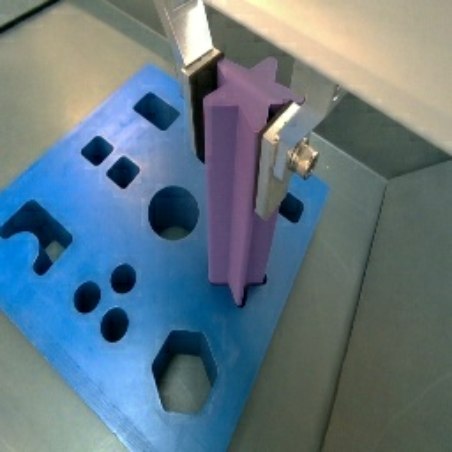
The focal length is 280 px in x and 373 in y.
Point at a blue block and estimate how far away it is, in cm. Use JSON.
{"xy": [90, 274], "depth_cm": 19.9}
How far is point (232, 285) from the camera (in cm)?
18.6
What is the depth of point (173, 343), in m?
0.205
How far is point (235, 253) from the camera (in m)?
0.163
